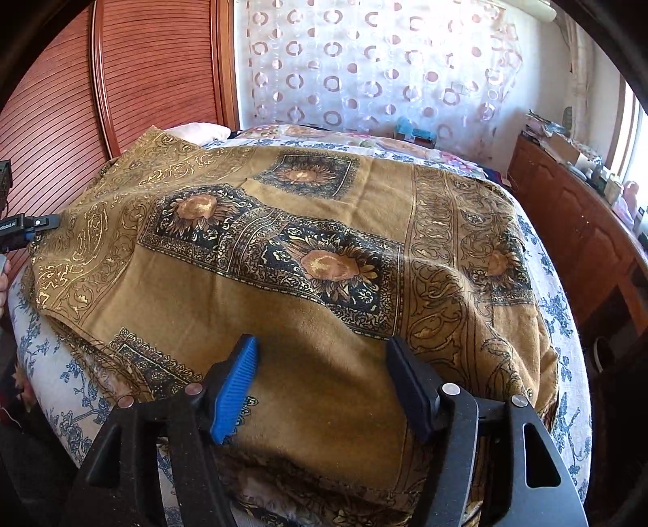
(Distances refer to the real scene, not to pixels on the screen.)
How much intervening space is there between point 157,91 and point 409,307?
113.4cm

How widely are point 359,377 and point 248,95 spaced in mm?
2399

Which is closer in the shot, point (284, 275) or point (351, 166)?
point (284, 275)

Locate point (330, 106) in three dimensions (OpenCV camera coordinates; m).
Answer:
(0.050, -1.342, 1.657)

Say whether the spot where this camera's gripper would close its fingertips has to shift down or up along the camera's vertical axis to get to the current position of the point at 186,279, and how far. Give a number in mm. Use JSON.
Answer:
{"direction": "up", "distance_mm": 36}

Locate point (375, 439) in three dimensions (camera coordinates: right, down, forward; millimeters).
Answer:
(22, 70, 92)

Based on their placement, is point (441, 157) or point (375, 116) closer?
point (441, 157)

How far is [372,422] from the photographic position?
0.097 meters

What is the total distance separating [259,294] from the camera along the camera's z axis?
0.131 metres

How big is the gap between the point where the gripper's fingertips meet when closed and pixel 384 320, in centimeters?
3.4

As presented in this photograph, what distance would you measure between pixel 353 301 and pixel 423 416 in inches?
3.11

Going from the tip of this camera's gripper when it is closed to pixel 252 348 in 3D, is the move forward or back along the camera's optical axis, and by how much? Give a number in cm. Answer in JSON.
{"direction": "back", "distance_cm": 2.0}

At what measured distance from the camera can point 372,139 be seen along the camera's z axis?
1167 millimetres

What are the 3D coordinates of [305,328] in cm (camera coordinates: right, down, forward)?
(-0.9, 2.3, 11.7)

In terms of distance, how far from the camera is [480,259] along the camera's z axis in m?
0.168

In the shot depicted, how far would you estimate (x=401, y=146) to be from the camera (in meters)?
1.131

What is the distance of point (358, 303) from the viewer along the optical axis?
0.136 meters

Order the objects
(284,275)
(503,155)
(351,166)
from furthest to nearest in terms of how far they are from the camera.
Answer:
(503,155)
(351,166)
(284,275)

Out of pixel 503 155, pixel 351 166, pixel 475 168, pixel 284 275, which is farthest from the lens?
pixel 503 155

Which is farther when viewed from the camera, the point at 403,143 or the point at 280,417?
the point at 403,143

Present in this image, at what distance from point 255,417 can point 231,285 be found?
73mm

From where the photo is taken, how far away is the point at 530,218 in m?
1.231

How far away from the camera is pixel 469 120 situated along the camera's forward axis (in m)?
1.376

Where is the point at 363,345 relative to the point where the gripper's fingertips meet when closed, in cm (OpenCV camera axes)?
(1.8, -0.4, -1.0)

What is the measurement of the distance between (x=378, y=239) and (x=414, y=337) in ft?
0.273

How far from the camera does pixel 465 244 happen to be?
0.182 m

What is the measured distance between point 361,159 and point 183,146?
0.287 m
